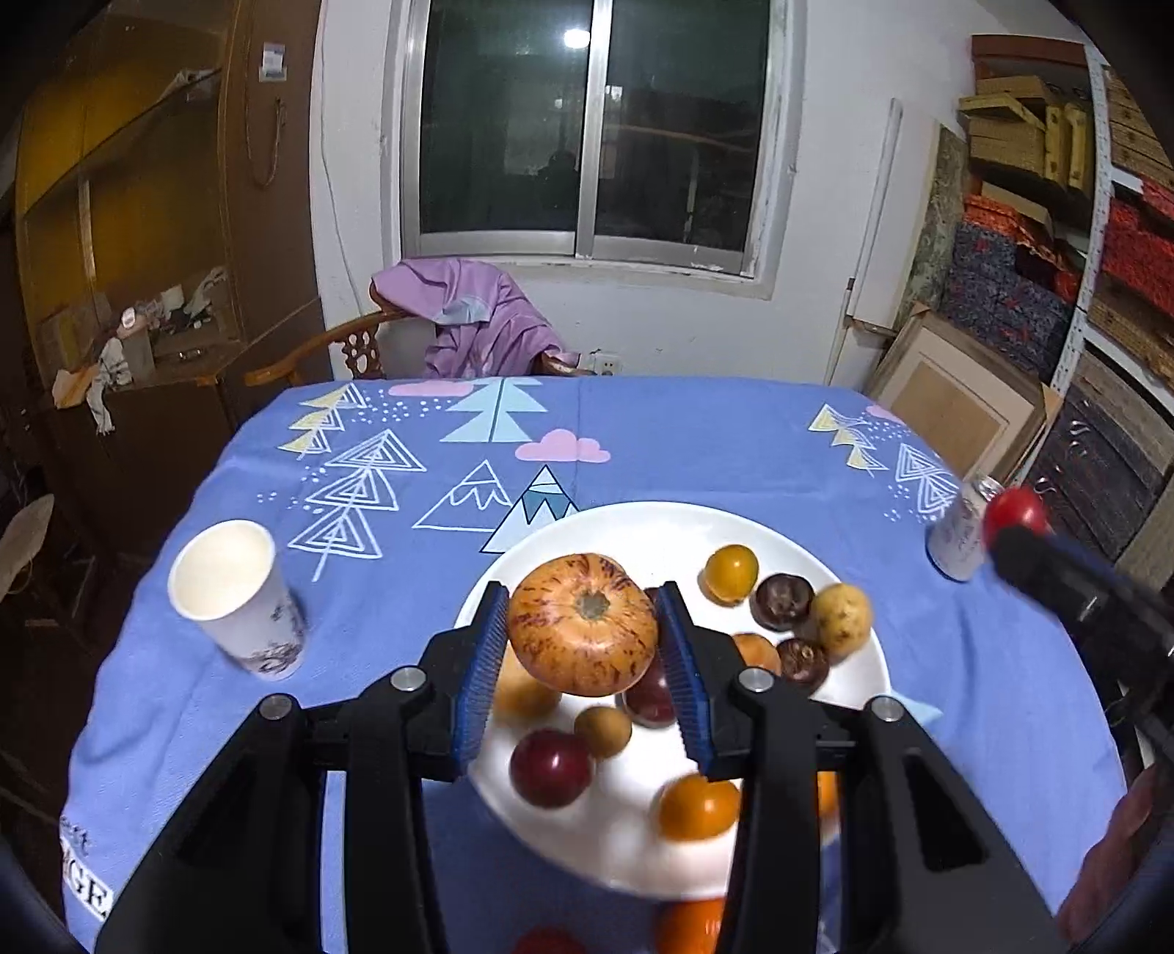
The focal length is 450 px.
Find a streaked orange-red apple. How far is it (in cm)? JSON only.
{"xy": [582, 624], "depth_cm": 10.4}
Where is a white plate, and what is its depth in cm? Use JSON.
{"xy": [645, 866], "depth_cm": 14.8}
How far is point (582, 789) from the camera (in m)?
0.167
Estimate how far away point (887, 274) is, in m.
1.116
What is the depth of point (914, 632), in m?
0.271
